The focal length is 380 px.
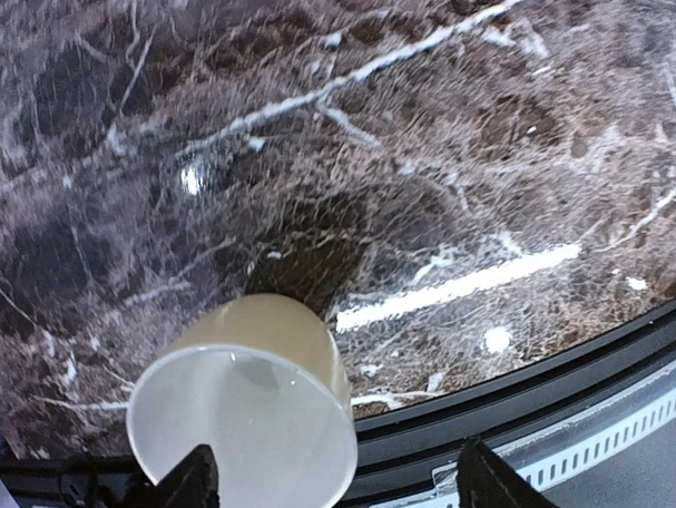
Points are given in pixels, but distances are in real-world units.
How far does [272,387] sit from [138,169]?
0.146 meters

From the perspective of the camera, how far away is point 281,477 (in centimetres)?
14.3

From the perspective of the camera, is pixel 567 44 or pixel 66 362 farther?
pixel 66 362

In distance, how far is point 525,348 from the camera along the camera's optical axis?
218 millimetres

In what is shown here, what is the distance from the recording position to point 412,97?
19.2 cm

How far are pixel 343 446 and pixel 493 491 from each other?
0.058m

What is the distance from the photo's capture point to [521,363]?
0.720ft

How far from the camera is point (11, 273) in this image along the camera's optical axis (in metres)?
0.200

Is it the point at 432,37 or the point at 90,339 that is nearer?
the point at 432,37

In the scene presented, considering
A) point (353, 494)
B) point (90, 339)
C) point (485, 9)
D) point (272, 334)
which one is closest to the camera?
point (272, 334)

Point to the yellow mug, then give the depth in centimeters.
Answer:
[252,406], 19.1 centimeters

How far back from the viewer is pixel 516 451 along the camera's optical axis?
22.8 centimetres

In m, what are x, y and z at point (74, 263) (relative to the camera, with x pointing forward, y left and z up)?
(0.201, 0.166, -0.005)

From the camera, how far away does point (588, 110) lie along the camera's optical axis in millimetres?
194

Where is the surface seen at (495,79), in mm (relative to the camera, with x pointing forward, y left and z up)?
(191, -90, 100)

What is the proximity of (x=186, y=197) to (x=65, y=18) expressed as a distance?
0.160m

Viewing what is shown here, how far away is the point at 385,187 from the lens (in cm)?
20.0

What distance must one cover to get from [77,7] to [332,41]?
0.174 meters
